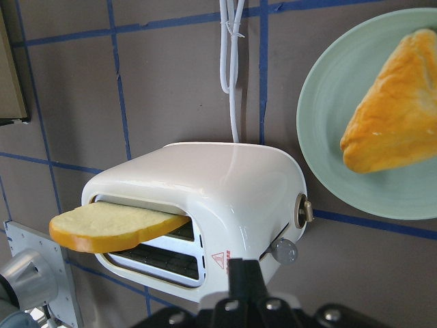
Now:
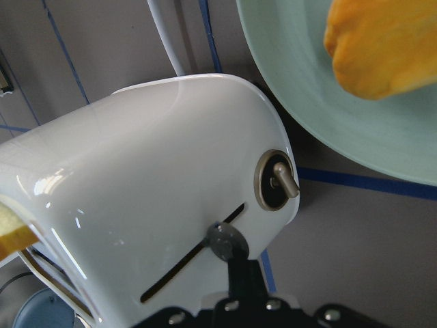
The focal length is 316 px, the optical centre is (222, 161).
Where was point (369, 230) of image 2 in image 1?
[343, 248]
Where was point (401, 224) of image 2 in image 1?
[362, 243]
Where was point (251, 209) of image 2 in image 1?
[291, 226]
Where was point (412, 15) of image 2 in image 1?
[385, 142]
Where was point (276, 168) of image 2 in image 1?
[306, 203]
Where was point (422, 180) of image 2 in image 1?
[379, 214]
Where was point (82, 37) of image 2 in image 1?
[148, 101]
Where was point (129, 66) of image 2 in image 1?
[186, 128]
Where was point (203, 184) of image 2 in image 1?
[278, 205]
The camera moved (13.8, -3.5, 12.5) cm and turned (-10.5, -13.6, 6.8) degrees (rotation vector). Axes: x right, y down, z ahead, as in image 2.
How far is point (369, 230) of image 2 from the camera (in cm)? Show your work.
Match in image 1: (343, 248)
Lens distortion: small
Corrected for the turn = (343, 248) rotated by (10.5, 13.6, -6.8) degrees = (441, 174)
Shift in x = 441 − 369 = 72 px
Pixels from centre = 441 − 222 = 219 px
Depth = (focal length × move right − pixels from centre × move ahead) / shift = (316 × 13.8 − 219 × 12.5) / 72 = (4360.8 − 2737.5) / 72 = 1623.3 / 72 = 22.5 cm
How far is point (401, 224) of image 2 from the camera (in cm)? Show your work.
Match in image 1: (362, 243)
Lens distortion: small
Corrected for the turn = (362, 243) rotated by (10.5, 13.6, -6.8) degrees = (465, 167)
Shift in x = 465 − 401 = 64 px
Pixels from centre = 465 − 222 = 243 px
Depth = (focal length × move right − pixels from centre × move ahead) / shift = (316 × 13.8 − 243 × 12.5) / 64 = (4360.8 − 3037.5) / 64 = 1323.3 / 64 = 20.7 cm
